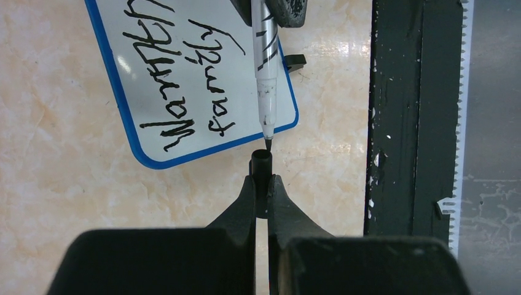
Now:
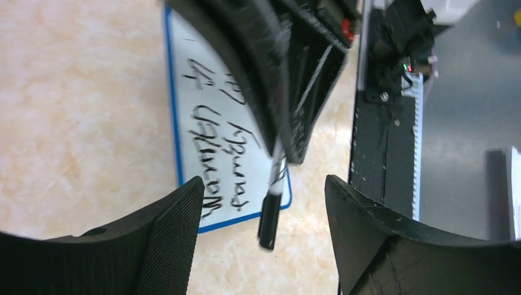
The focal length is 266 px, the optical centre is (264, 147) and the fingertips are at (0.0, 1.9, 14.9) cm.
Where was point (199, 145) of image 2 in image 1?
[144, 53]
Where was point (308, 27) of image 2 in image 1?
out of view
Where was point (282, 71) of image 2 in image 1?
out of view
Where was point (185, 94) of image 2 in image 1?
out of view
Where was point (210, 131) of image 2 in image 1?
[160, 33]
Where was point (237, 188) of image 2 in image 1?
[215, 108]
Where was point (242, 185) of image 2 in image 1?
[222, 104]
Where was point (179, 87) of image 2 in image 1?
out of view
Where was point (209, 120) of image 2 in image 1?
[155, 17]
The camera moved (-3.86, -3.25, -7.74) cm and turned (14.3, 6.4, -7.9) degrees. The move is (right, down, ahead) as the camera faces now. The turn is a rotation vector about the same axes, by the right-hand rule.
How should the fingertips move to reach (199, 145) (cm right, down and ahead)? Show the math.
Match in image 1: (144, 53)
Lens distortion: small
Without the rotation = (144, 53) rotated by (-14.3, -6.4, 7.9) degrees = (125, 103)
Shift in x = 125 - 199 = -74 px
Pixels from centre = 125 - 264 = -139 px
Depth = (focal length * move right - pixels from centre * move ahead) / shift = (266 * (-3.86) - (-139) * (-7.74)) / (-74) = (-1026.76 - 1075.86) / (-74) = -2102.62 / (-74) = 28.4 cm
Right of the camera = (x - centre x) * depth / focal length = (199 - 264) * 28.4 / 266 = -6.9 cm
Down from the camera = (y - centre y) * depth / focal length = (145 - 147) * 28.4 / 266 = -0.2 cm
From the fingertips = (right, down, depth) - fingertips = (-6.9, -0.2, 28.4) - (0.0, 1.9, 14.9) = (-6.9, -2.1, 13.5) cm
Between the fingers? no
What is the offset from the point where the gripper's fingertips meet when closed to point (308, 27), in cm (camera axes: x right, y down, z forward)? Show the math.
Match in image 1: out of view, so can't triangulate
Depth: about 13.5 cm
Right of the camera = (x - centre x) * depth / focal length = (308 - 264) * 13.5 / 266 = 2.2 cm
Down from the camera = (y - centre y) * depth / focal length = (27 - 147) * 13.5 / 266 = -6.1 cm
From the fingertips = (right, down, depth) - fingertips = (2.2, -6.1, 13.5) - (0.0, 1.9, 14.9) = (2.2, -8.0, -1.4) cm
Between the fingers? no
